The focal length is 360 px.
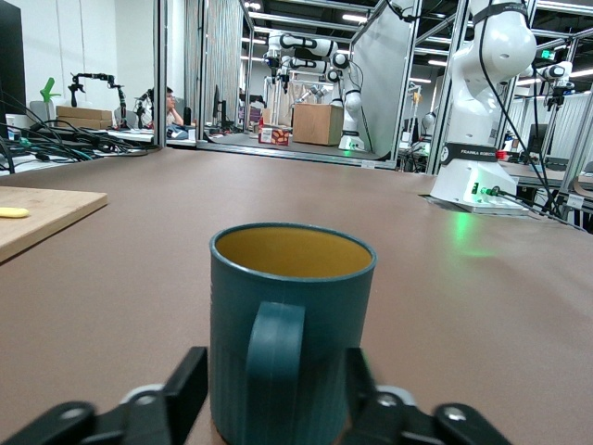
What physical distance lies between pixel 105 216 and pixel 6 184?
11.13 inches

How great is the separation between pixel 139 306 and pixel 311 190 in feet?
2.13

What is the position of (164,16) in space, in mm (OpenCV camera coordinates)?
(-527, -821, 1389)

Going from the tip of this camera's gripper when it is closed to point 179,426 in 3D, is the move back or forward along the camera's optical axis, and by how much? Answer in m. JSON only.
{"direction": "back", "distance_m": 0.042}

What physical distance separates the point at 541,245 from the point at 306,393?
606mm

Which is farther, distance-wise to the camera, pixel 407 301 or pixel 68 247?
pixel 68 247

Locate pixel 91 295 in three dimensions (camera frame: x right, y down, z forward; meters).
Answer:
(-0.171, 0.056, 0.293)

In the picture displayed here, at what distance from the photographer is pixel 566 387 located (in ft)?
0.77

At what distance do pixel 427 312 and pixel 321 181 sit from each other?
768 millimetres

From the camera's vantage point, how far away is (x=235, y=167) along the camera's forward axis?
1.17 metres

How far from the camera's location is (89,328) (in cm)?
24.9

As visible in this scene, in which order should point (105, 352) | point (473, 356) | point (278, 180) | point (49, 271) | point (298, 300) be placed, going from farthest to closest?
1. point (278, 180)
2. point (49, 271)
3. point (473, 356)
4. point (105, 352)
5. point (298, 300)

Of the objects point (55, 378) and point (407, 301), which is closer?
point (55, 378)

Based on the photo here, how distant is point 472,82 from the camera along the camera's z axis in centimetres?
83.2

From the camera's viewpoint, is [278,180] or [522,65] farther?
[278,180]

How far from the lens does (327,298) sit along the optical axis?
0.454 ft

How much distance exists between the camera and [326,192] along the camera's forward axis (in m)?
0.89

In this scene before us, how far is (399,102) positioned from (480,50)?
61.08 inches

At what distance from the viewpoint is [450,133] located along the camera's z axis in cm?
89.1

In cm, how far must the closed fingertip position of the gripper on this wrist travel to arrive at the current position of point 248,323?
3.5

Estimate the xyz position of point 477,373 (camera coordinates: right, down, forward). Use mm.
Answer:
(121, 100, 242)

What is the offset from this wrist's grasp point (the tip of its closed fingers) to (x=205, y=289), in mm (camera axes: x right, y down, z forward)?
(-75, -5, 159)

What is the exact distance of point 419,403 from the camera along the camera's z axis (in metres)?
0.21

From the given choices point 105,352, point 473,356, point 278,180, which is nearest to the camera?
point 105,352

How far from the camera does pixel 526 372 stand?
24.9 centimetres

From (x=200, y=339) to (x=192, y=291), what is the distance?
0.08m

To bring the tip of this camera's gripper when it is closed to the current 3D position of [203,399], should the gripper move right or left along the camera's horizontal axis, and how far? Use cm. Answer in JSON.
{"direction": "left", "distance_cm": 3.1}
